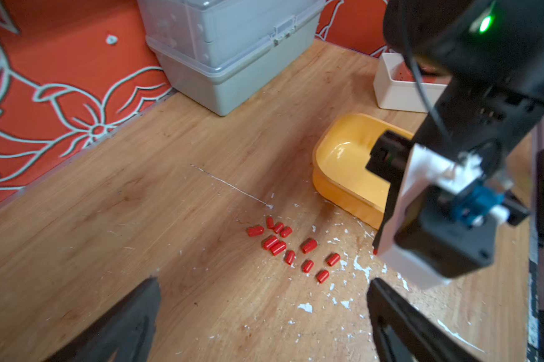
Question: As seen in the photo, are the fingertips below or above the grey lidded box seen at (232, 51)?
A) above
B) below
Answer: B

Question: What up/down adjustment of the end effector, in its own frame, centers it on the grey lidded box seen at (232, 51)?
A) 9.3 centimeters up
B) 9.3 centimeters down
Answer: A

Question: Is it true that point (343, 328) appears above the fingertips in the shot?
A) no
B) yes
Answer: A

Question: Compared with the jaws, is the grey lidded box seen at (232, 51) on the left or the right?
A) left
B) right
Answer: A

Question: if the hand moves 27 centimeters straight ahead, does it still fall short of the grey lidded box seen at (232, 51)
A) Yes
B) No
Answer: A

